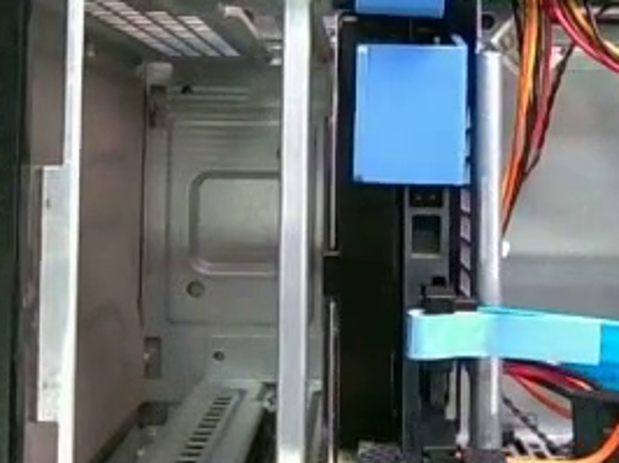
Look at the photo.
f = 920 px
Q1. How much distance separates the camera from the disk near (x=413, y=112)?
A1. 17.0 centimeters

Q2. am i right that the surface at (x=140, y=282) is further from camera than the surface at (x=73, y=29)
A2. Yes

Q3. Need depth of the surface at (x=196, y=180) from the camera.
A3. 32.8 centimeters

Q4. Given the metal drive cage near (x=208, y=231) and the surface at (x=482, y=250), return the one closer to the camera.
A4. The surface at (x=482, y=250)

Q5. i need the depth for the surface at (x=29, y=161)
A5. 16.3 centimeters

